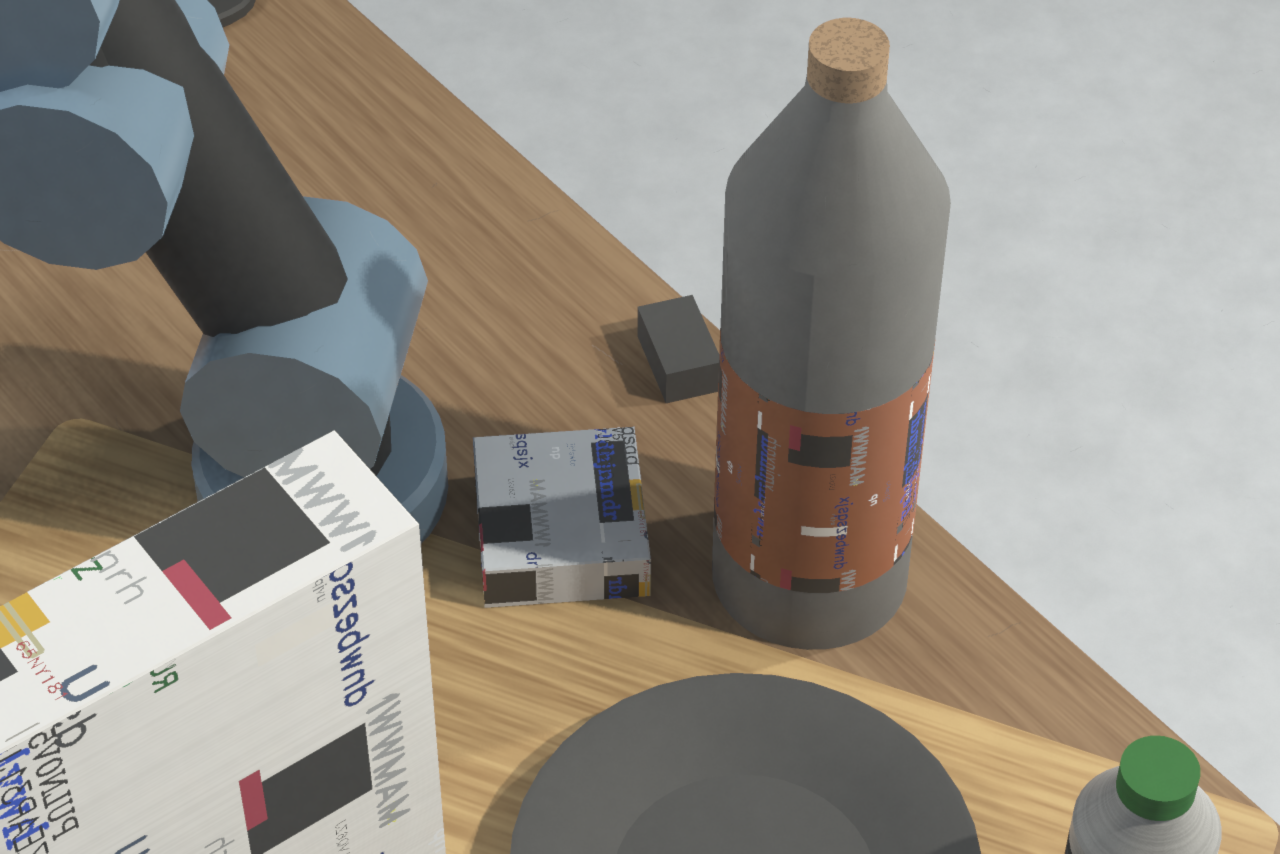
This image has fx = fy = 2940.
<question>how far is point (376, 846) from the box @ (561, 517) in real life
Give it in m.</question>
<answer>0.3</answer>
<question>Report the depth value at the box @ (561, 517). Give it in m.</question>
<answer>1.3</answer>
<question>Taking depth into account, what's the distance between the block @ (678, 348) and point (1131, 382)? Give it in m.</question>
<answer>1.2</answer>
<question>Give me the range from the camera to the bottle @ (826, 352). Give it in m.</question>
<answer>1.1</answer>
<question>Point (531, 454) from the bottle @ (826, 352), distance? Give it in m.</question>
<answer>0.2</answer>
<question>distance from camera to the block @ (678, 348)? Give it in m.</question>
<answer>1.4</answer>
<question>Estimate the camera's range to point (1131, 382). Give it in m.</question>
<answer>2.5</answer>
